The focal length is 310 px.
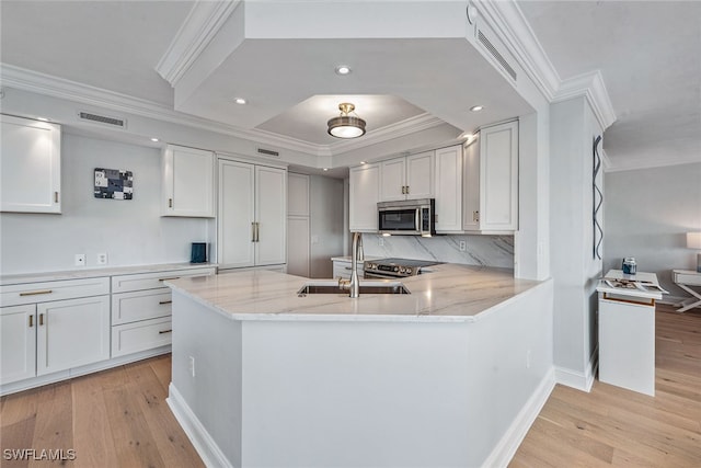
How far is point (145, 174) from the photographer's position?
3.42m

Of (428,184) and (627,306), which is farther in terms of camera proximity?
(428,184)

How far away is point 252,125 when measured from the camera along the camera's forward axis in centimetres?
257

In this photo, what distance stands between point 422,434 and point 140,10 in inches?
107

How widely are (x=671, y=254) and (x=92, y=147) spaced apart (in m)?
8.21

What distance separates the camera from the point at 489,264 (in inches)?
137

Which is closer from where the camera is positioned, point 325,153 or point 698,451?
point 698,451

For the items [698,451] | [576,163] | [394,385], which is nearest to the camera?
[394,385]

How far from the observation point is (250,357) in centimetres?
144

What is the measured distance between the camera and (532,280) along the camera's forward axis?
246cm

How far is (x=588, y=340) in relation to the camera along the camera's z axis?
2.65 meters

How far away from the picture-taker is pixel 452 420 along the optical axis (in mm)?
1424

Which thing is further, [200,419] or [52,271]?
[52,271]

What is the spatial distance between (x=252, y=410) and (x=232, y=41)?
1841 millimetres

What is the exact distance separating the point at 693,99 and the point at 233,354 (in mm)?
4385

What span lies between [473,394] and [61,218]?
3.78 m

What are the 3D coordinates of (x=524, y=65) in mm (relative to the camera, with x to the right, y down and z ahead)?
(1168, -1135, 2061)

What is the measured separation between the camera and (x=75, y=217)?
3010mm

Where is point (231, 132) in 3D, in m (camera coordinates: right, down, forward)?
(-1.40, -1.20, 3.60)

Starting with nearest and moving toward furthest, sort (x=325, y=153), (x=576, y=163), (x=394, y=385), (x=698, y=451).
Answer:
(x=394, y=385), (x=698, y=451), (x=576, y=163), (x=325, y=153)

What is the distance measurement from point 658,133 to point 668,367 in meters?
2.84

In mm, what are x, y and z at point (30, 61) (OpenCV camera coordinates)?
(-2387, -1281, 2281)

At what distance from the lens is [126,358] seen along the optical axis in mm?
3002
